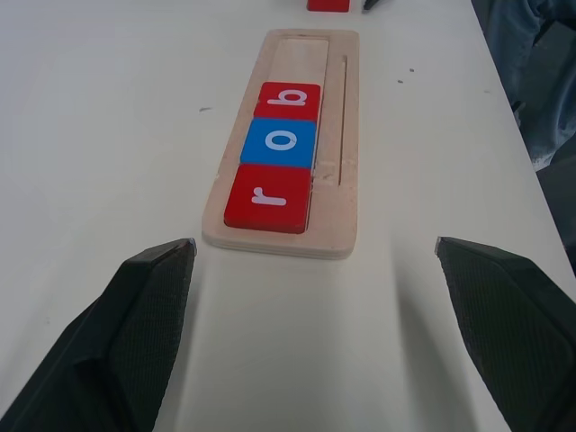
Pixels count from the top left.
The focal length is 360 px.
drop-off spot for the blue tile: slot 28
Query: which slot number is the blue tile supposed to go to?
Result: the blue tile should go to slot 28.
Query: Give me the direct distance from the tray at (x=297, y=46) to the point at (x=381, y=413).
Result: Approximately 19.8 cm.
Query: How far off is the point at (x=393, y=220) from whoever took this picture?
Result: About 13.8 cm from the camera.
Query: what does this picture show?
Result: a gripper's view of a white table with a wooden tray holding red and blue letter tiles.
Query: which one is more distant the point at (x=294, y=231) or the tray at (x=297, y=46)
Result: The tray at (x=297, y=46) is more distant.
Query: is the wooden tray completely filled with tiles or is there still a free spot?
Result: still has a free spot
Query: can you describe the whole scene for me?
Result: a light wooden tray sits on a white table, holding a column of red and blue letter tiles with white letters on them. two dark gripper fingers come in from the bottom corners, and another red piece is partly visible at the top edge. on the right, past the table's edge, there's some blue denim-looking fabric.
